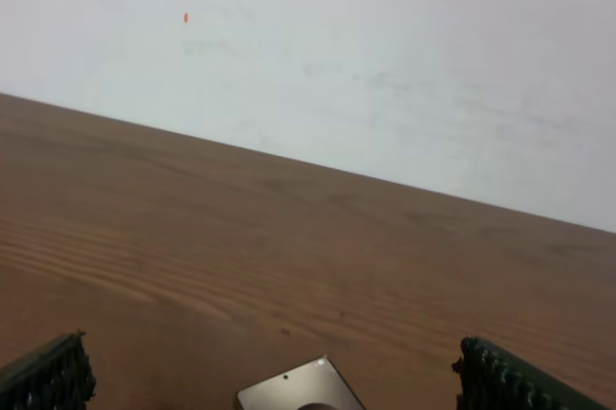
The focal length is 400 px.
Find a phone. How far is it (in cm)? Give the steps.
Location: (301, 405)
Endpoints: (236, 397), (356, 397)
Apparent size = 356 - 236 = 120 px
Actual size ≈ 8.1 cm
Distance = focal length * actual size / apparent size = 400 * 8.1 / 120 = 27.0 cm
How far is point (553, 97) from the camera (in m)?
0.536
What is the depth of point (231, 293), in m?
0.344
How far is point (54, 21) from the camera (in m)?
0.552
